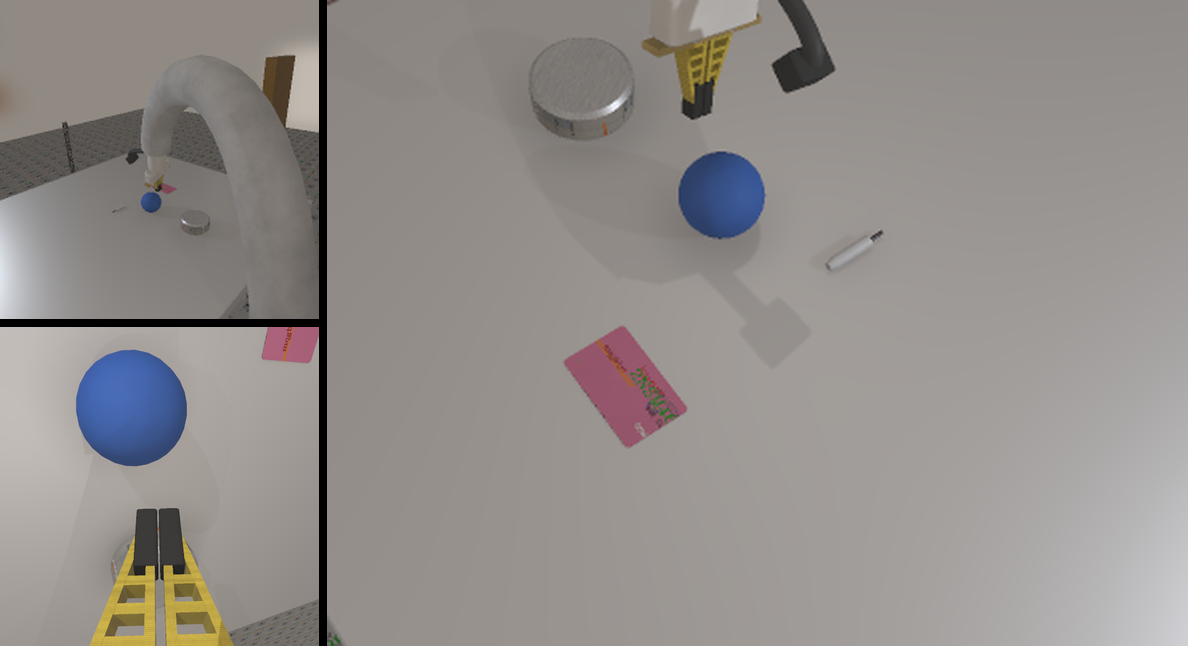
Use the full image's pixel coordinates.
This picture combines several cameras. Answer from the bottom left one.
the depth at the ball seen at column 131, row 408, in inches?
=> 4.4 inches
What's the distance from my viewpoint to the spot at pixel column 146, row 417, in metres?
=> 0.114 metres
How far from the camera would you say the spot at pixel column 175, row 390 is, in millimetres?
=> 122 millimetres
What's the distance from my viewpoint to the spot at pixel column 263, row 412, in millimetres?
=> 215 millimetres
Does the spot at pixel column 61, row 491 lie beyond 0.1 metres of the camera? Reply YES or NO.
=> YES
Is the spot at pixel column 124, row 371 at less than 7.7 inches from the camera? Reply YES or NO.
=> YES
